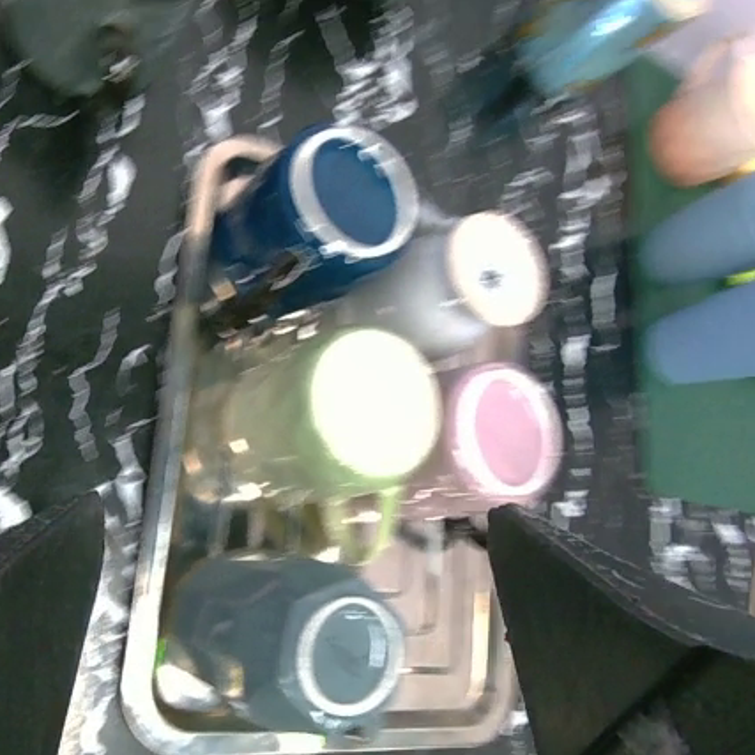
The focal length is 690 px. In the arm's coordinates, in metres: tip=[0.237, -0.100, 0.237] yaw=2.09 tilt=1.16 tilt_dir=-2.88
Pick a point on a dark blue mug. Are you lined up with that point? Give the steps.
Dark blue mug: pixel (327, 211)
Spot straight below the gripper: (72, 547)
Error right in the picture ≈ 0.090 m
Error up in the picture ≈ 0.165 m
Picture right, in the arm's axes = (cos(yaw), sin(yaw)) = (cos(2.09), sin(2.09)) = (-0.496, 0.868)
Picture up, in the arm's axes = (-sin(yaw), cos(yaw)) = (-0.868, -0.496)
Move = error right * picture right + error up * picture up = 0.090 * (-0.496, 0.868) + 0.165 * (-0.868, -0.496) = (-0.188, -0.004) m
New position = tip + move = (0.237, -0.100) + (-0.188, -0.004) = (0.049, -0.104) m
Distance to move = sqrt((-0.188)^2 + (-0.004)^2) = 0.188 m
Lined up (within 0.02 m)? 0.188 >= 0.02, so no
